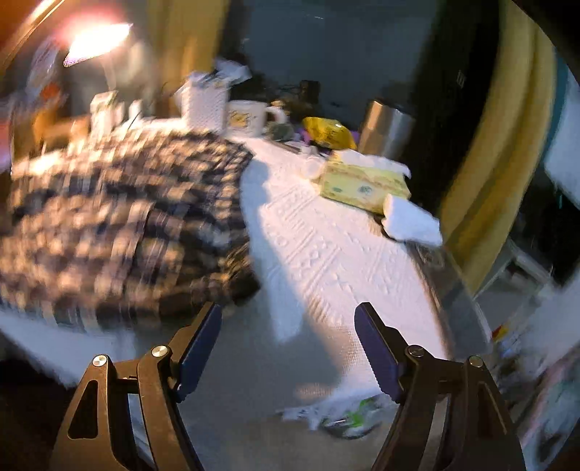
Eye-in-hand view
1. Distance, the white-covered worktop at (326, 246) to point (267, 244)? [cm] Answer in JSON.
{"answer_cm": 6.2}
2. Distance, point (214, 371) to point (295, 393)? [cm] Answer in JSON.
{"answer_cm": 5.3}
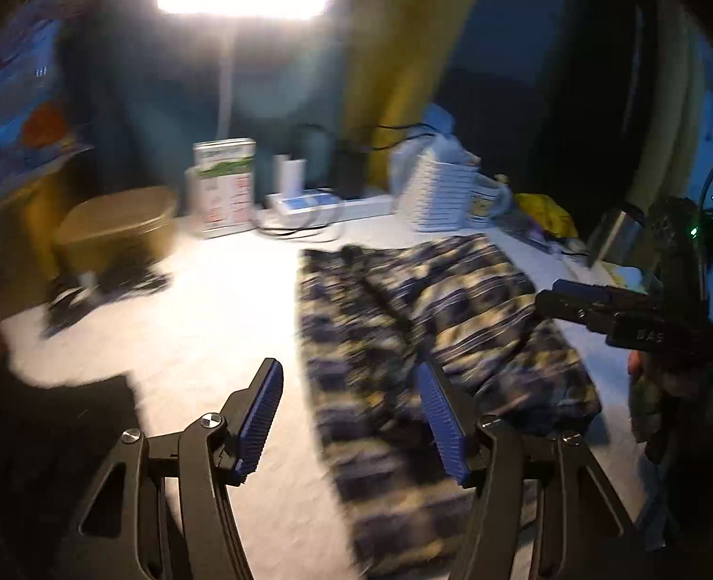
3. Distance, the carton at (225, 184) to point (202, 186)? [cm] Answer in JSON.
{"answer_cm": 2.8}
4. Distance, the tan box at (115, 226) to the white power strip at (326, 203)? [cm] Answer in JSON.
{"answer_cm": 27.4}
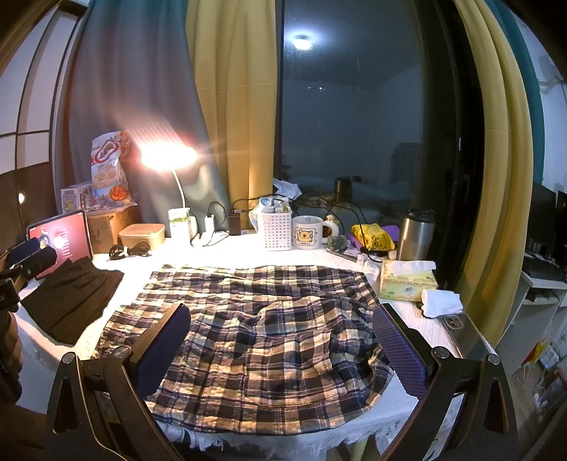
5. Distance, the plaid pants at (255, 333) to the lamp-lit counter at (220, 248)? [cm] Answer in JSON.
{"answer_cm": 36.9}
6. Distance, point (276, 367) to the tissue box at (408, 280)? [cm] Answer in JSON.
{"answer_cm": 29.9}
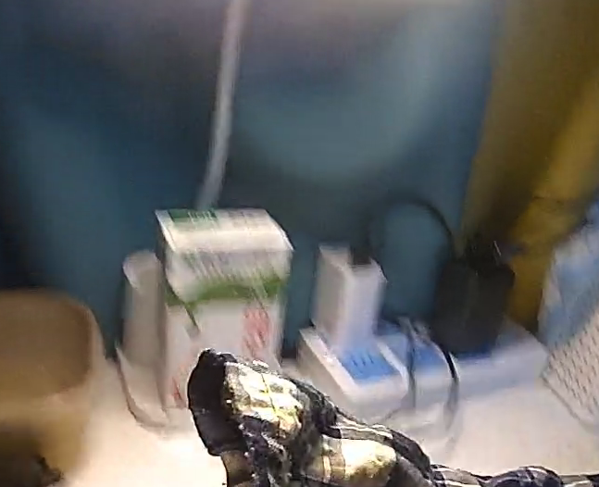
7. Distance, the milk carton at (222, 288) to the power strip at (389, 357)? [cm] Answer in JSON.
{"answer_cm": 13.3}
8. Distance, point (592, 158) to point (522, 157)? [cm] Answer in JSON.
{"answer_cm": 5.2}
